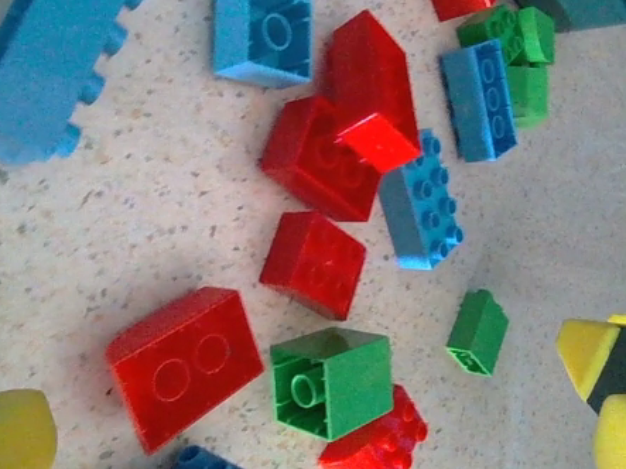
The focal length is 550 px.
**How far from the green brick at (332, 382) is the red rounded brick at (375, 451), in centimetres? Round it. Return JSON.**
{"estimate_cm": 6}

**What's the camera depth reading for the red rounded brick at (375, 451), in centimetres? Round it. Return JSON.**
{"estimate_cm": 24}

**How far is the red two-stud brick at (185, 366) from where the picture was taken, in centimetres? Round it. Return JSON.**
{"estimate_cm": 17}

